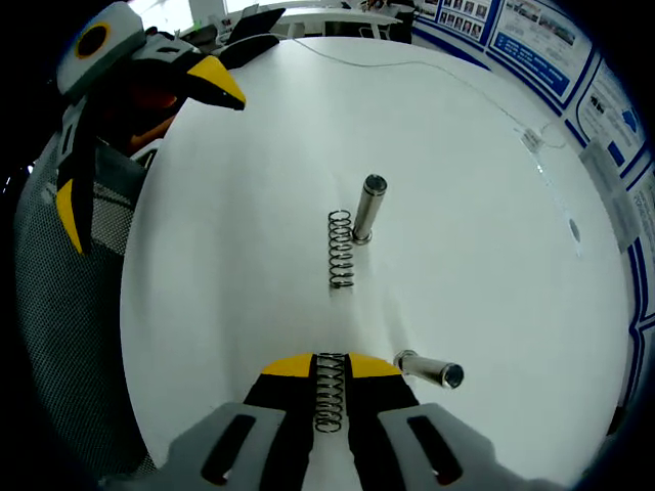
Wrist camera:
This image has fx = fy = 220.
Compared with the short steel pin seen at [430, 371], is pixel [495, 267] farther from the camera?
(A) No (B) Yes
B
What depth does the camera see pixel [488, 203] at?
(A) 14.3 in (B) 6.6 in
B
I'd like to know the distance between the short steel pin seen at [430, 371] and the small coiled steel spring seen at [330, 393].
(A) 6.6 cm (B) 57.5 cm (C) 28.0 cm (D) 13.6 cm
A
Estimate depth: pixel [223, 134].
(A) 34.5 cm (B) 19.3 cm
B
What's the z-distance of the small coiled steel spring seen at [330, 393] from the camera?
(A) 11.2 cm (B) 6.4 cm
A
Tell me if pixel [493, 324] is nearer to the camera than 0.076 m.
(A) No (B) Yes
A
